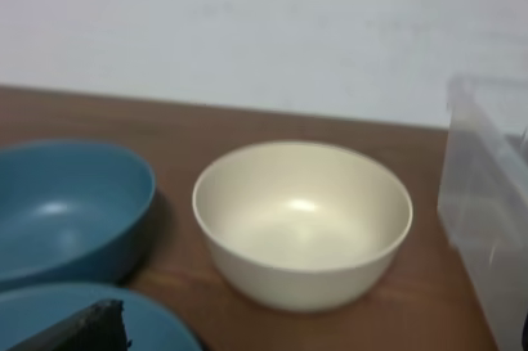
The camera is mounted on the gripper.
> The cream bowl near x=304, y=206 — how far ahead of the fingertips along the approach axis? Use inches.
10.8
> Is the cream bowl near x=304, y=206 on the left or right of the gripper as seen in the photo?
left
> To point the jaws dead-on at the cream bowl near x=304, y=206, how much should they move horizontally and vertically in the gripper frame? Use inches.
left by 0.5, down by 5.3
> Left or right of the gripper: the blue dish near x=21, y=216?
left
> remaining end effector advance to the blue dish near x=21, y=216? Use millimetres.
231
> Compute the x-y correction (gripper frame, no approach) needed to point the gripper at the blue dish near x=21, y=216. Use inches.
left by 10.0, down by 4.7
